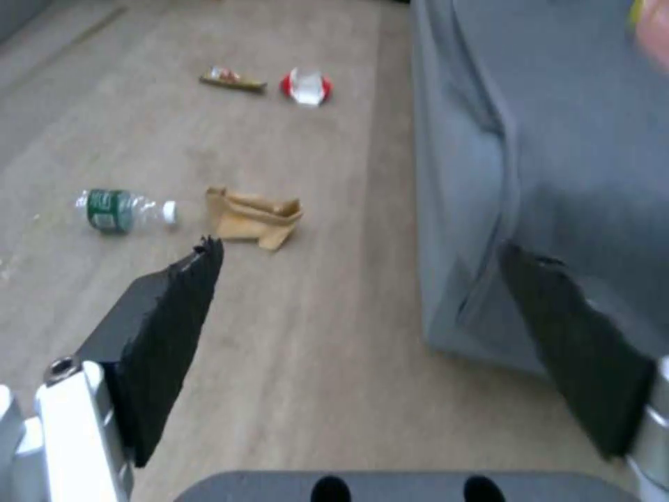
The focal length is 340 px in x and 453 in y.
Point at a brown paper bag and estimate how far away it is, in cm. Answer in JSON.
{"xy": [251, 219], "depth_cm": 66.9}
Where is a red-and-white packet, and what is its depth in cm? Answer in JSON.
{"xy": [306, 84], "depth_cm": 100.1}
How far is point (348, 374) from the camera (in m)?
0.544
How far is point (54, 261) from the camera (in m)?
0.608
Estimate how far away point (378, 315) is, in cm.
61.4
